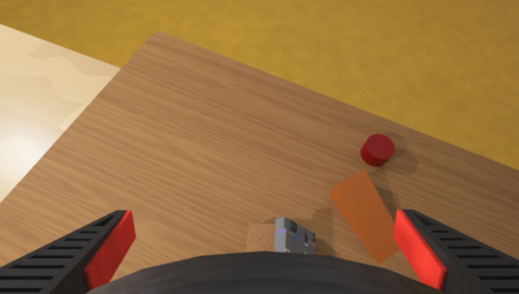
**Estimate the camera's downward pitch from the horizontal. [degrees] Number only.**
61

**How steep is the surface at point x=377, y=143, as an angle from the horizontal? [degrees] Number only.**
0

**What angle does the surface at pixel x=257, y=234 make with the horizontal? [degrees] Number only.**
0

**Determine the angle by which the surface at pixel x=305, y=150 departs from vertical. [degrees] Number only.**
90

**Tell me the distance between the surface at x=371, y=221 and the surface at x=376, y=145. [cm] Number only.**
10.8

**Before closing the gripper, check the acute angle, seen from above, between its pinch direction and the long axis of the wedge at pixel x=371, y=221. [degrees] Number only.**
59

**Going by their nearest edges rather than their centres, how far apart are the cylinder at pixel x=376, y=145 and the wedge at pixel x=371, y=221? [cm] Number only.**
3.1

